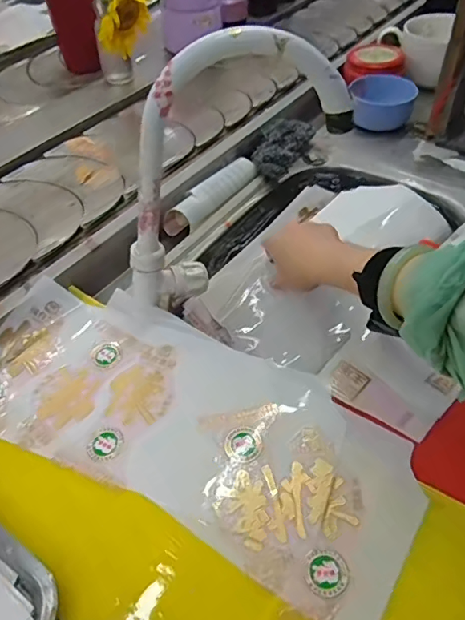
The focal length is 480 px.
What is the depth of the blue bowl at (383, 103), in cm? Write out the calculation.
Edges: (348, 91), (418, 91)
Real span ≈ 11.8 cm
Span in the image = 418 - 348 = 70 px
Distance = focal length · real span / span in the image = 480 · 11.8 / 70 = 80.9 cm
